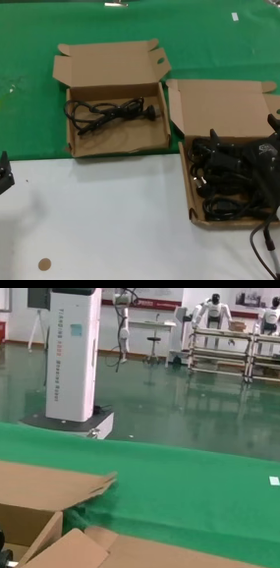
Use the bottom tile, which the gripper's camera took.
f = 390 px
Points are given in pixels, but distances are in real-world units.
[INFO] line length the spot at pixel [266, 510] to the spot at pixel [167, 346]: 20.8 feet
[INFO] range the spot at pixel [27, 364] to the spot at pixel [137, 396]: 7.5 feet
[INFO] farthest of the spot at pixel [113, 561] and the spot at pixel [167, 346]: the spot at pixel [167, 346]
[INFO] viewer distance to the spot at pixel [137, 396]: 14.8 feet
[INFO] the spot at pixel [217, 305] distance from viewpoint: 20.5 feet
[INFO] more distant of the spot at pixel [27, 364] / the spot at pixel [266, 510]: the spot at pixel [27, 364]
